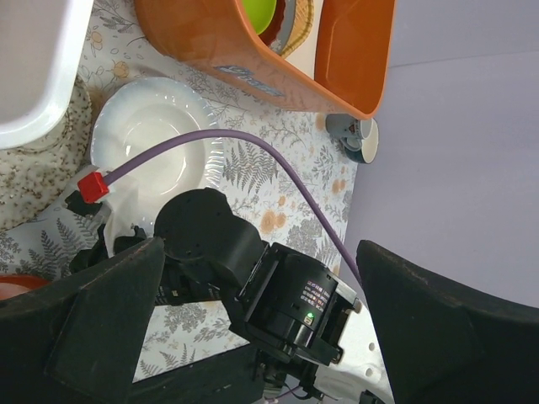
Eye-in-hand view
Could you tell me how far to the left or right the speckled oval plate at (36, 170) is from the fingers (millimeters)?
The lateral move that lines the hand up with the speckled oval plate at (36, 170) is 215 millimetres to the left.
Please report the distance between the lens and the white plate at (152, 109). Use millimeters.
From the viewpoint of this photo, the white plate at (152, 109) is 382 millimetres away.
Tell me the sideways offset of the white plate at (152, 109) relative to the end effector. Use millimeters.
In the left-right direction, the white plate at (152, 109) is displaced from the claw by 128 millimetres to the left.
Depth reading at the speckled oval plate at (36, 170) (millimeters)?
The photo places the speckled oval plate at (36, 170) at a depth of 311 millimetres.
